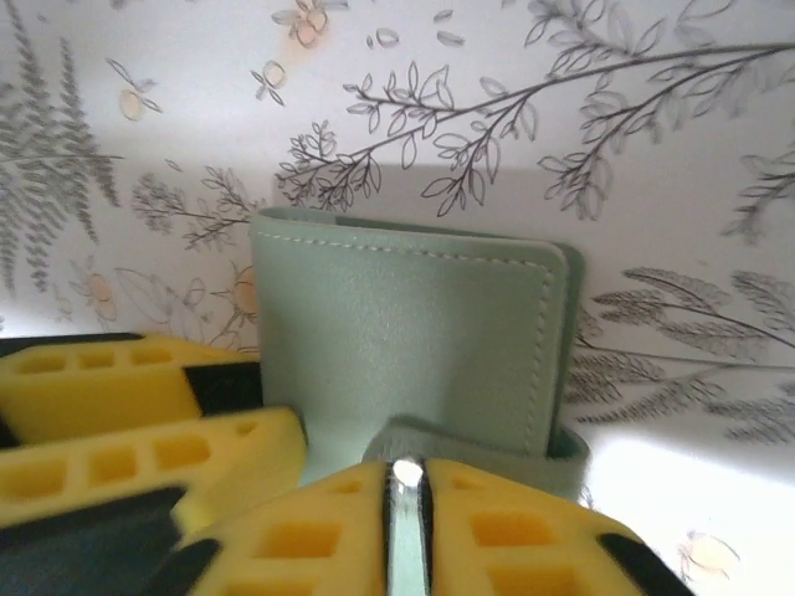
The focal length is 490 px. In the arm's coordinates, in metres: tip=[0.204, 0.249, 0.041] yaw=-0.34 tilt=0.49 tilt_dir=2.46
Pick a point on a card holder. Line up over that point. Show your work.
Card holder: at (415, 340)
Going straight down, the gripper lands at: (409, 479)
Gap right in the image ≈ -0.003 m
Gap up in the image ≈ 0.024 m
Image right, in the arm's axes = (cos(yaw), sin(yaw)) = (cos(-0.34), sin(-0.34)) = (0.943, -0.333)
Image up, in the arm's axes = (-sin(yaw), cos(yaw)) = (0.333, 0.943)
Move = gap right × image right + gap up × image up = -0.003 × (0.943, -0.333) + 0.024 × (0.333, 0.943) = (0.005, 0.024) m
Goal = tip + move = (0.204, 0.249) + (0.005, 0.024) = (0.209, 0.273) m
Distance to move = √(0.005² + 0.024²) = 0.025 m
Lined up already (within 0.02 m)? 0.025 ≥ 0.02, so no
